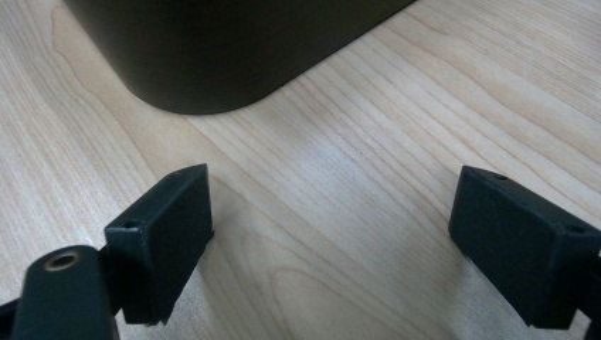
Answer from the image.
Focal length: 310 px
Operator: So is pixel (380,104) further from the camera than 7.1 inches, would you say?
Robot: No.
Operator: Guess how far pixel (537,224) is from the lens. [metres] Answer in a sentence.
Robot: The range from the camera to pixel (537,224) is 0.062 metres.
